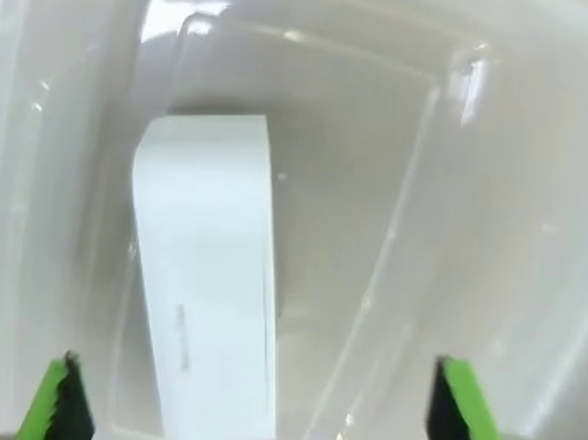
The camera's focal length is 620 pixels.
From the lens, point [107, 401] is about 0.326 m away.
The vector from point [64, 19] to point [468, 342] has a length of 0.243 m.
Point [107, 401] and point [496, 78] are 0.260 m apart.
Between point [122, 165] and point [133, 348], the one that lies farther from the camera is point [133, 348].
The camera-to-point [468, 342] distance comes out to 0.301 m.
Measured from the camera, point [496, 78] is 0.262 m away.
